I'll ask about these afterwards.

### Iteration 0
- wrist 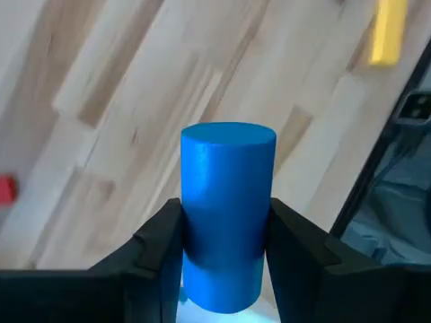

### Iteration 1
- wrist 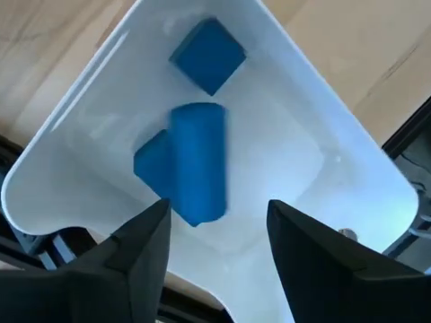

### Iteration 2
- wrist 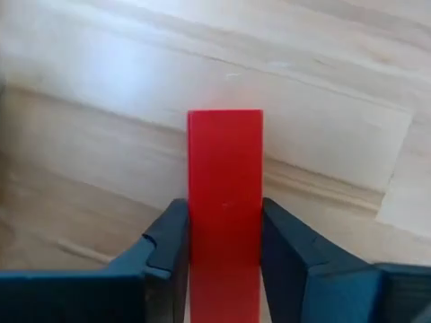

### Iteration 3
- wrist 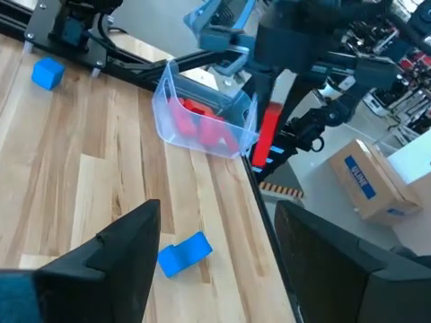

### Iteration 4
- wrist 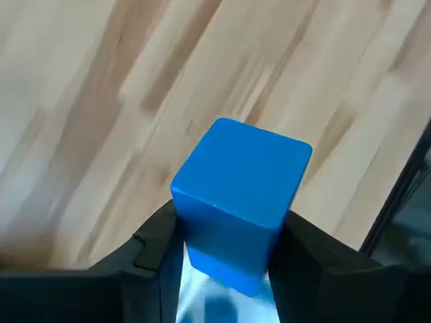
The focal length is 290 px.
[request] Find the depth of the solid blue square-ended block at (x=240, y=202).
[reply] 7 centimetres
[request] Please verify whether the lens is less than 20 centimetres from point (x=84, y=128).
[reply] No
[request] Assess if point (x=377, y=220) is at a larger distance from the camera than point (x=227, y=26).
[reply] Yes
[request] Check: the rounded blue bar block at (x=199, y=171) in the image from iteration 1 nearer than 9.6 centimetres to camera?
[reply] No
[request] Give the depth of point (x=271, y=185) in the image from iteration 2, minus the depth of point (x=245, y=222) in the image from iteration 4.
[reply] 4 centimetres
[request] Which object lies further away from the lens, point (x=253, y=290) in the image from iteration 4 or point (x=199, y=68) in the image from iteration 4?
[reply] Point (x=199, y=68) in the image from iteration 4
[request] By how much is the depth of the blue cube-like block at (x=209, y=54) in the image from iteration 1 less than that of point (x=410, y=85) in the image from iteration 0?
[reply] 23 centimetres
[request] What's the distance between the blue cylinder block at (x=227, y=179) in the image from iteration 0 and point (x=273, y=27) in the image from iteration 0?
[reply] 29 centimetres
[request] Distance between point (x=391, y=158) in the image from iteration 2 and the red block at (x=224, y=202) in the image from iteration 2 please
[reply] 7 centimetres
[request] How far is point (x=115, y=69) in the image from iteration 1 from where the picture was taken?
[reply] 18 centimetres
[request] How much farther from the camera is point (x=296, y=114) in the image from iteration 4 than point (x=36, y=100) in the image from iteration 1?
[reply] 17 centimetres
